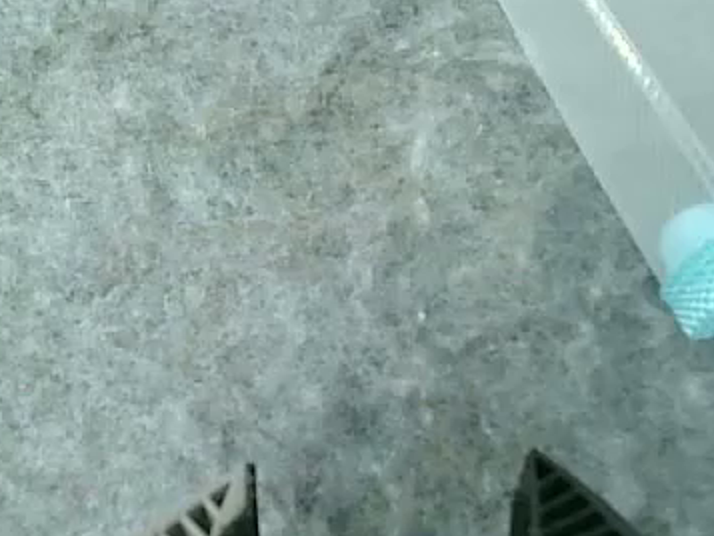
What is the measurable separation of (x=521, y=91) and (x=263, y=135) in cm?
4.7

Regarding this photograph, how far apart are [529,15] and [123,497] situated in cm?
11.2

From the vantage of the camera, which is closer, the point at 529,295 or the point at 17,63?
the point at 529,295

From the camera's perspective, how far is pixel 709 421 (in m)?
0.14

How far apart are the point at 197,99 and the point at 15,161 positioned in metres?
0.04

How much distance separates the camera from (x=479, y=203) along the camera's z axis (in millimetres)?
159

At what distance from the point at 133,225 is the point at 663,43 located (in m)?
0.10

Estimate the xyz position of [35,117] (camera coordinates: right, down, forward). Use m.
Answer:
(-0.062, -0.029, 0.176)

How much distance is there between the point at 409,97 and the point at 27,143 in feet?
0.24

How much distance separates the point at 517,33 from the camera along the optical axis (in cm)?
16.8

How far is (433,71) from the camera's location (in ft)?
0.55

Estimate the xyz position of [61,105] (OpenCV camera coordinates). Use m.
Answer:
(-0.057, -0.031, 0.176)

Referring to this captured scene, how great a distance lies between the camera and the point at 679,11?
0.16 m

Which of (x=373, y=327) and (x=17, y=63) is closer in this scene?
(x=373, y=327)

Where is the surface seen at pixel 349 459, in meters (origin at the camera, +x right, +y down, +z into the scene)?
(-0.001, 0.032, 0.148)

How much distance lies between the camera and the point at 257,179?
16.6cm

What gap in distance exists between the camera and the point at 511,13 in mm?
170

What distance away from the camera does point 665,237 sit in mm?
148

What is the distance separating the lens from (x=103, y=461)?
153 millimetres

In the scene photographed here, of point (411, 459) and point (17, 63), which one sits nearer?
point (411, 459)
